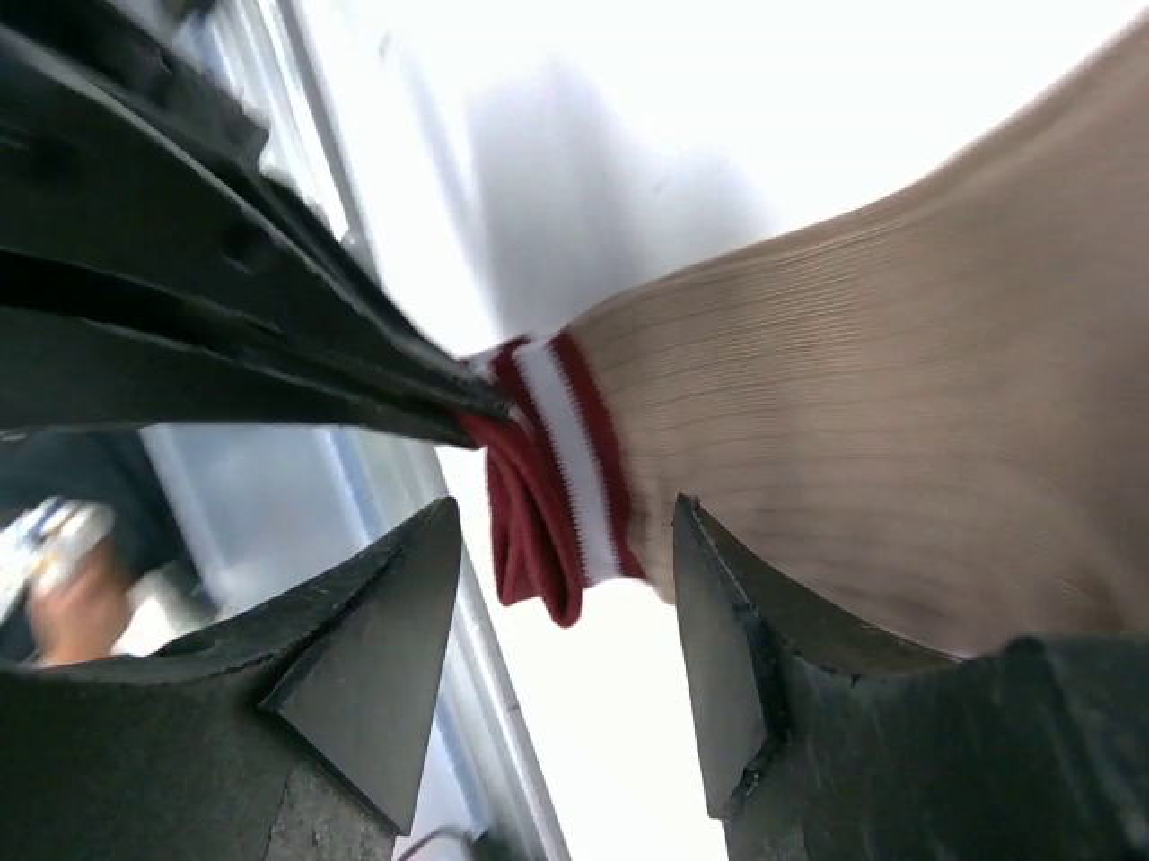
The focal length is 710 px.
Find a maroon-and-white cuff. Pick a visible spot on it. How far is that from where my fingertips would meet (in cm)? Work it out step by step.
Where the fingertips would meet: at (563, 515), depth: about 14.9 cm
Maroon-and-white cuff: at (557, 483), depth: about 18.0 cm
Forward = object depth - fingertip depth = 18.0 - 14.9 = 3.1 cm
Right of the fingertips: about -0.3 cm
Down from the fingertips: about -0.4 cm
Total distance = sqrt(forward^2 + right^2 + down^2) = sqrt(3.1^2 + (-0.3)^2 + (-0.4)^2) = 3.1 cm
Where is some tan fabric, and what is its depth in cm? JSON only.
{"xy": [894, 390], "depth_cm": 12.9}
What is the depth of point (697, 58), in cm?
13.5
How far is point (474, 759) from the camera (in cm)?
36.0
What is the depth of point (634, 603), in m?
0.212
